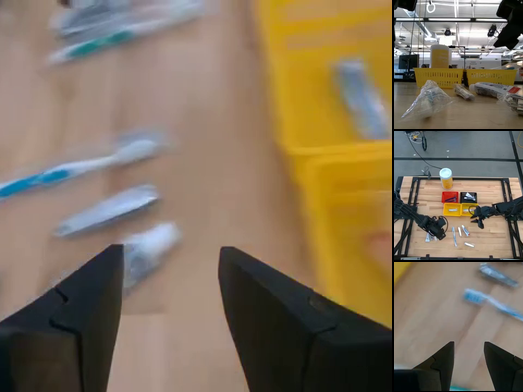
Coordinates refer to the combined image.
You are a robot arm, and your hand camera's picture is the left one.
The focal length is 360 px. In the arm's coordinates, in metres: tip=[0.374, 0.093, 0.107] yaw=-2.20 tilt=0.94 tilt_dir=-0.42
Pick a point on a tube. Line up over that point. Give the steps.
Tube: at (362, 98)
Going straight down, the gripper lands at: (221, 333)
Gap right in the picture ≈ 0.116 m
Gap up in the picture ≈ 0.147 m
Picture right, in the arm's axes = (cos(yaw), sin(yaw)) = (cos(-2.20), sin(-2.20)) = (-0.589, -0.808)
Picture up, in the arm's axes = (-sin(yaw), cos(yaw)) = (0.808, -0.589)
Move = gap right × picture right + gap up × picture up = 0.116 × (-0.589, -0.808) + 0.147 × (0.808, -0.589) = (0.050, -0.180) m
Target = tip + move = (0.374, 0.093) + (0.050, -0.180) = (0.424, -0.087) m
Distance to move = √(0.050² + (-0.180)²) = 0.187 m
Lined up before moving (within 0.02 m)? 0.187 ≥ 0.02, so no
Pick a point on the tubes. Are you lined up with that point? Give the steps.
Tubes: at (108, 209)
Going straight down, the gripper lands at: (221, 333)
Gap right in the picture ≈ -0.071 m
Gap up in the picture ≈ 0.088 m
Picture right, in the arm's axes = (cos(yaw), sin(yaw)) = (cos(-2.20), sin(-2.20)) = (-0.589, -0.808)
Picture up, in the arm's axes = (-sin(yaw), cos(yaw)) = (0.808, -0.589)
Move = gap right × picture right + gap up × picture up = -0.071 × (-0.589, -0.808) + 0.088 × (0.808, -0.589) = (0.113, 0.006) m
Target = tip + move = (0.374, 0.093) + (0.113, 0.006) = (0.487, 0.099) m
Distance to move = √(0.113² + 0.006²) = 0.113 m
Lined up (within 0.02 m)? 0.113 ≥ 0.02, so no
